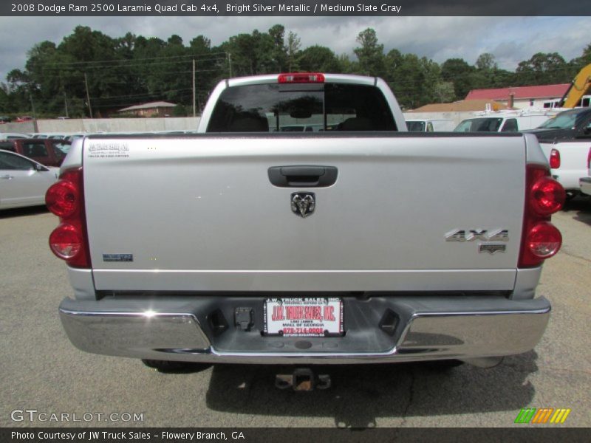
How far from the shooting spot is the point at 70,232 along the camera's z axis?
205 cm

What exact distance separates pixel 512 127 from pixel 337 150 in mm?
14599

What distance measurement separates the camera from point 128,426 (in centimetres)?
246

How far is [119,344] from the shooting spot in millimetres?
2027

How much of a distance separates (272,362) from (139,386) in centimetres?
130

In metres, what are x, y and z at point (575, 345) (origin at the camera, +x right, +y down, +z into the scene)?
(2.18, 0.97, 3.31)

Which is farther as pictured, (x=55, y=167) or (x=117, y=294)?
(x=55, y=167)

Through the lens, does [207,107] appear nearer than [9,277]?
Yes

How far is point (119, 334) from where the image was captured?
2.00 meters

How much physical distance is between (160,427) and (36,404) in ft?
2.81

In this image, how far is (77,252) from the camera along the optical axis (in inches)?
81.4

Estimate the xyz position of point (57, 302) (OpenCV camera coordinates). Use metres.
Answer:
(-2.43, 0.82, 4.33)

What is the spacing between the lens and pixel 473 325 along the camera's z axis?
1956 mm

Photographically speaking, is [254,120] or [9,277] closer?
[254,120]

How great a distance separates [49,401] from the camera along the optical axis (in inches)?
105

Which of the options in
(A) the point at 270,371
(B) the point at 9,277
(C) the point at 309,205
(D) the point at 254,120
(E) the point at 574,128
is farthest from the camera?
(E) the point at 574,128

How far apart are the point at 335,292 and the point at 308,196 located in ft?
1.66

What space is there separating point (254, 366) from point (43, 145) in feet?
39.0

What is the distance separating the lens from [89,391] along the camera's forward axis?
109 inches

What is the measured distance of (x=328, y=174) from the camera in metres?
1.98

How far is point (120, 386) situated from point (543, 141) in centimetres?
904

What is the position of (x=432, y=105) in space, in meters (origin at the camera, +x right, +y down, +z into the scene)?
(20.91, -17.64, 64.88)

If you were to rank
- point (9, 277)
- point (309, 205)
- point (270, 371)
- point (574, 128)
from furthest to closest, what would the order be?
1. point (574, 128)
2. point (9, 277)
3. point (270, 371)
4. point (309, 205)
